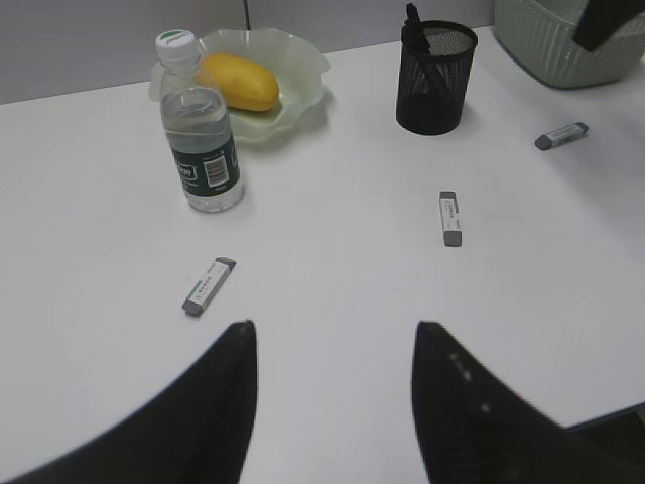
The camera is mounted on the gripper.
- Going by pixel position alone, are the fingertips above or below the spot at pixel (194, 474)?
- Above.
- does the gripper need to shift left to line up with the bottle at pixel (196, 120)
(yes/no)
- Yes.
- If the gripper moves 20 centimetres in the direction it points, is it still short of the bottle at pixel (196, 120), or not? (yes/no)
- Yes.
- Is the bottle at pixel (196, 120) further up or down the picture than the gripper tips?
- Up.
